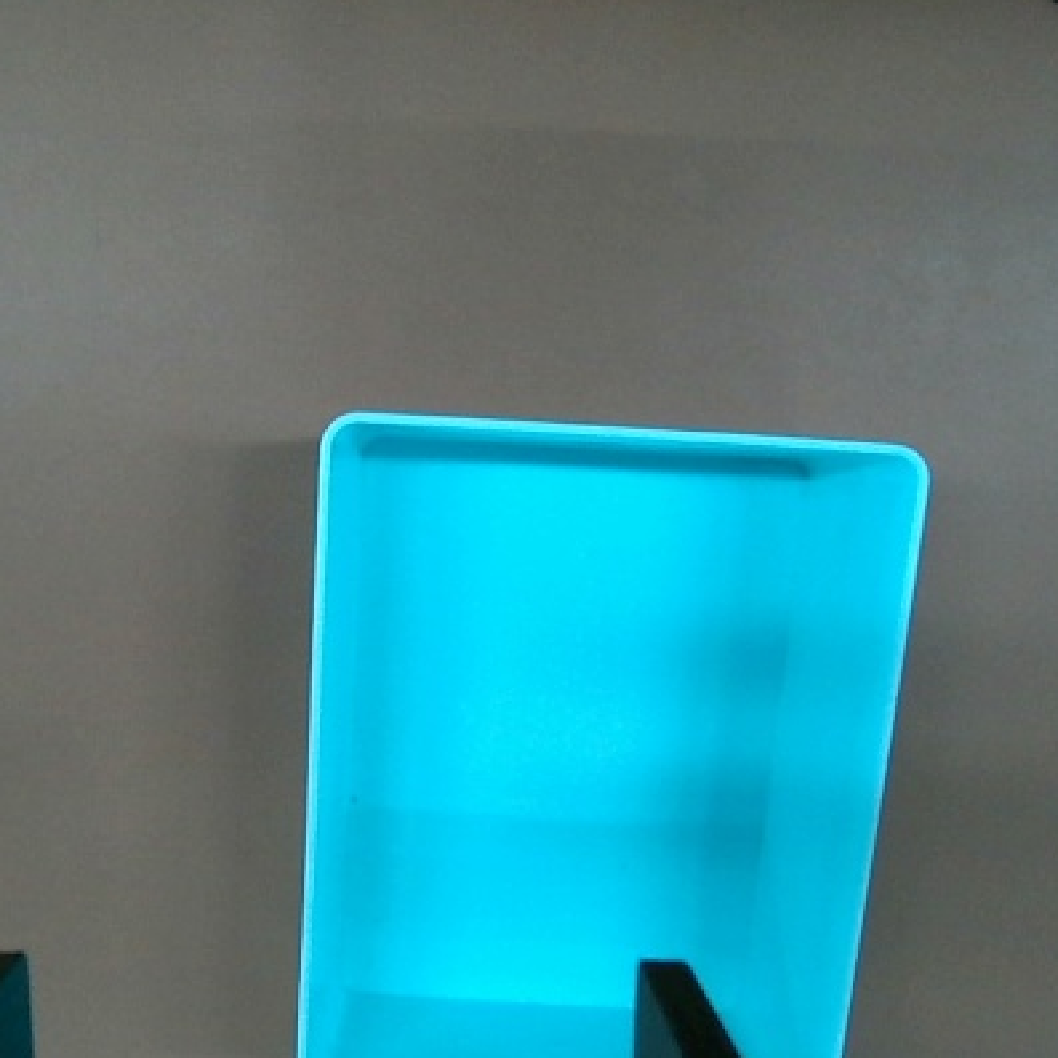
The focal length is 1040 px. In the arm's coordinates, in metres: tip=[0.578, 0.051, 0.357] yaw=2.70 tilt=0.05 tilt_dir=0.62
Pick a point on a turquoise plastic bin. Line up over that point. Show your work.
Turquoise plastic bin: at (608, 648)
Where the gripper would land: (399, 613)
Gap right in the picture ≈ 0.104 m
Gap up in the picture ≈ -0.019 m
Picture right, in the arm's axes = (cos(yaw), sin(yaw)) = (cos(2.70), sin(2.70)) = (-0.904, 0.427)
Picture up, in the arm's axes = (-sin(yaw), cos(yaw)) = (-0.427, -0.904)
Move = gap right × picture right + gap up × picture up = 0.104 × (-0.904, 0.427) + (-0.019) × (-0.427, -0.904) = (-0.086, 0.062) m
New position = tip + move = (0.578, 0.051) + (-0.086, 0.062) = (0.492, 0.113) m
Distance to move = √((-0.086)² + 0.062²) = 0.106 m
Lined up to begin with (within 0.02 m)? 0.106 ≥ 0.02, so no
